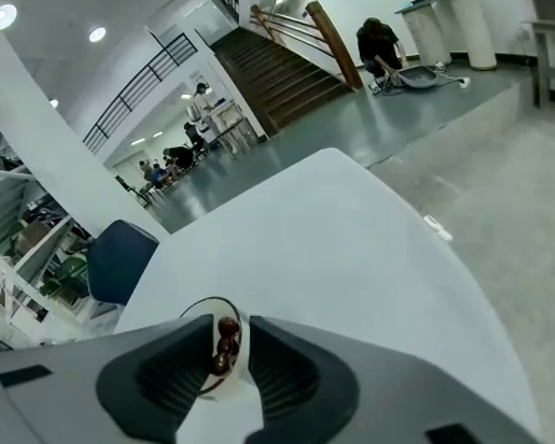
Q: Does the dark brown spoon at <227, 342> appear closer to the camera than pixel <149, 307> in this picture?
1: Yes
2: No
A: 1
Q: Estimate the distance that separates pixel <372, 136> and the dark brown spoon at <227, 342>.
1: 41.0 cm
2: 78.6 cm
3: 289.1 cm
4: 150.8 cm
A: 4
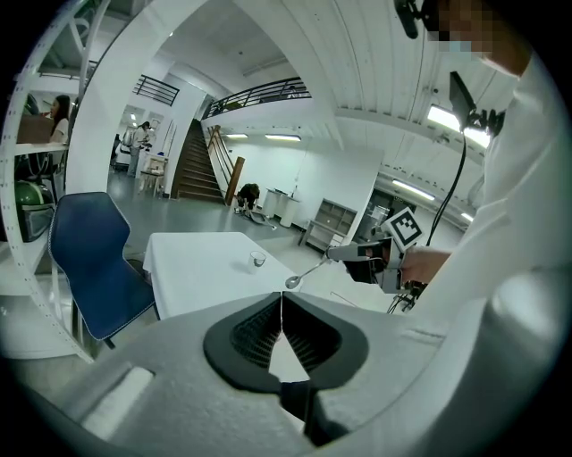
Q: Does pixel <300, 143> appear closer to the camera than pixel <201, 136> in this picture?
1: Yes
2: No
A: 1
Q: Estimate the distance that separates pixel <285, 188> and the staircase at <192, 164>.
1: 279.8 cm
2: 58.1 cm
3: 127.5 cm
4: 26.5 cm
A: 1
